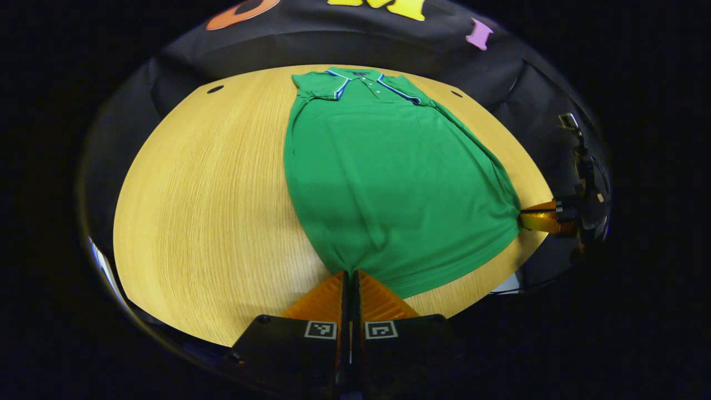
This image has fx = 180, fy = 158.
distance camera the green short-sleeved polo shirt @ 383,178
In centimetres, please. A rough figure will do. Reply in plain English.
I'd estimate 20 cm.
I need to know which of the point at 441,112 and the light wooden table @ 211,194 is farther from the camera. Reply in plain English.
The point at 441,112 is the more distant one.
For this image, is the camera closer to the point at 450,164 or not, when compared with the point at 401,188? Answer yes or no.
No
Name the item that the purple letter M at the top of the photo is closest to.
The letter M is yellow, not purple; it's nearest the other letters.
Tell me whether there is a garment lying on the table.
Yes, a garment is spread out on the table.
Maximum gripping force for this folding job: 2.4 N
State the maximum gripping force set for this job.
2.4 N
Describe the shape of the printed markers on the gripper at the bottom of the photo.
The printed markers are roughly square.
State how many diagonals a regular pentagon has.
A regular pentagon has five diagonals.
